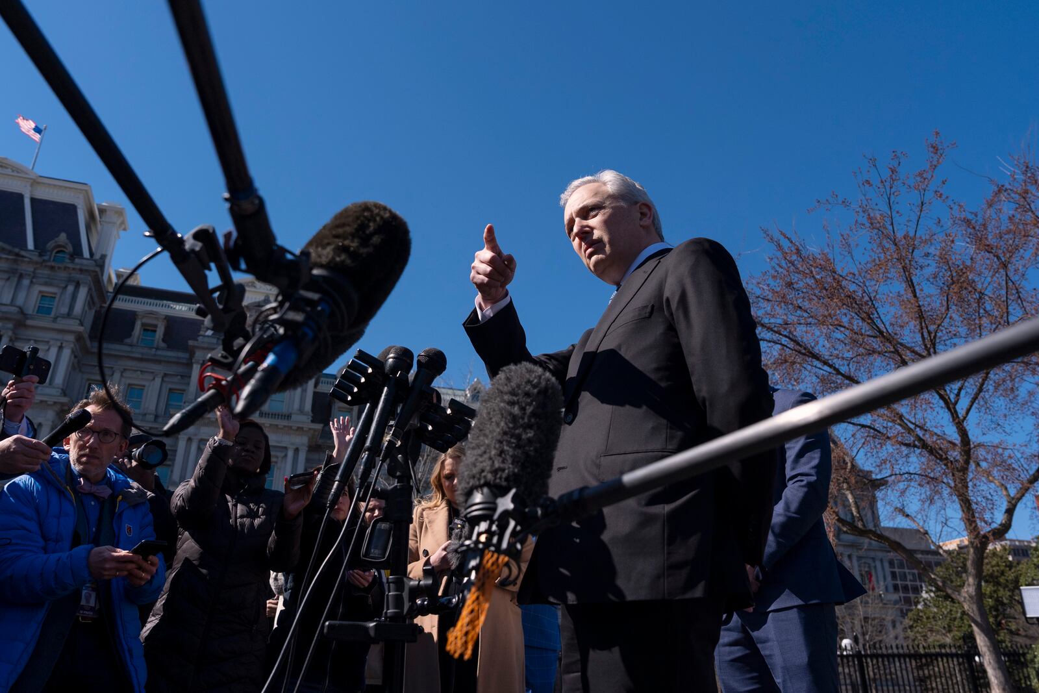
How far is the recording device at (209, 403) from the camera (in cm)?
162.8
